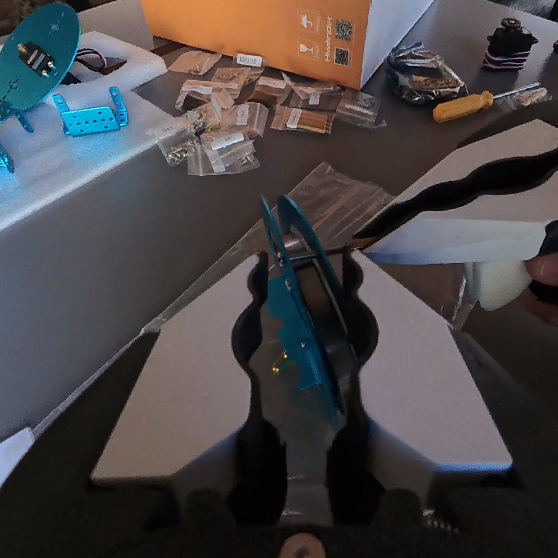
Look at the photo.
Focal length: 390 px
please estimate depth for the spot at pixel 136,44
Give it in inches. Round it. About 20 in
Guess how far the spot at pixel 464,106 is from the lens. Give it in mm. About 382 mm
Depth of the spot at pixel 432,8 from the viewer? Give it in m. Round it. About 0.55 m
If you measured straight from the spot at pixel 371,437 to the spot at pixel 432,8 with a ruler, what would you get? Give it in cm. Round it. About 67 cm
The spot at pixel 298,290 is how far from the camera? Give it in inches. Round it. About 6 in
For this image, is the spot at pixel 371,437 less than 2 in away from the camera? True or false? False
